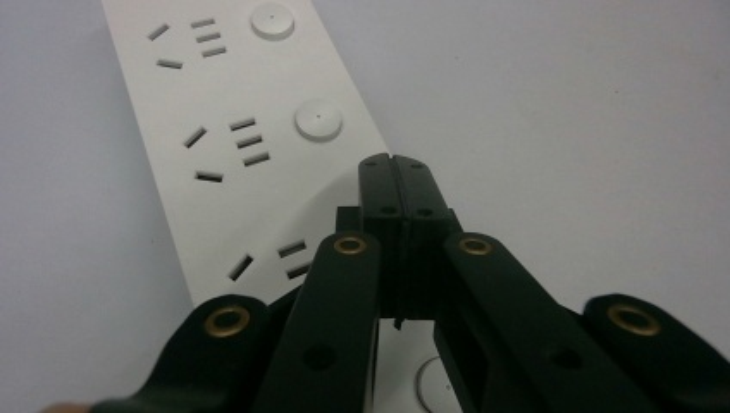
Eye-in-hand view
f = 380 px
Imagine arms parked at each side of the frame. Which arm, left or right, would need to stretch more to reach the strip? right
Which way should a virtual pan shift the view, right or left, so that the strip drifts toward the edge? right
